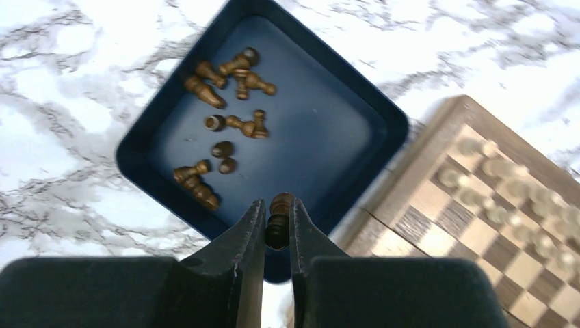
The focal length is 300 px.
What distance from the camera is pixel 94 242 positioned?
30.0cm

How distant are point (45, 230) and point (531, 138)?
1.670 ft

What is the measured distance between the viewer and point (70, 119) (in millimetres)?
286

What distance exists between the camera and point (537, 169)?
28.4 cm

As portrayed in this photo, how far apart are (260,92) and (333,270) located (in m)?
0.271

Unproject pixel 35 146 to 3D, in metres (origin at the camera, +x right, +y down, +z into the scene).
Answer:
(-0.252, -0.020, 0.287)

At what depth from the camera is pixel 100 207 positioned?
296mm

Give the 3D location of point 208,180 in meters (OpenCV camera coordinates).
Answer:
(-0.084, 0.013, 0.295)

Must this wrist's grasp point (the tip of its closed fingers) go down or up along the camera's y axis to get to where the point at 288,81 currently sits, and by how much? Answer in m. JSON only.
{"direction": "up", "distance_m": 0.102}

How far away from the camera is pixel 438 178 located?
28.0 cm

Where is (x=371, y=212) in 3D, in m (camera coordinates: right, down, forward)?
(0.075, 0.044, 0.286)

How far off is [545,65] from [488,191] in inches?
5.69

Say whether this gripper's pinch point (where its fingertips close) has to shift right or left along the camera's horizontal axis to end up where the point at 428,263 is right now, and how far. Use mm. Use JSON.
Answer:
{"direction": "right", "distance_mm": 23}

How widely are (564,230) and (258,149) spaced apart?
1.015 ft

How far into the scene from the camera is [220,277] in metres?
0.045

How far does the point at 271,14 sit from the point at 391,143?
157 mm

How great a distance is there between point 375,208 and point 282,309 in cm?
14.8

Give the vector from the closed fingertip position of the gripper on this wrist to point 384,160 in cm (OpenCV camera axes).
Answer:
(8.6, -2.5, 10.8)

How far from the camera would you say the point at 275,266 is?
28.1cm

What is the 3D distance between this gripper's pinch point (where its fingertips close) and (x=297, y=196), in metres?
0.153

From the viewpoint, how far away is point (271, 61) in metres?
0.285

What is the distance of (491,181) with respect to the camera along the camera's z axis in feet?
0.927
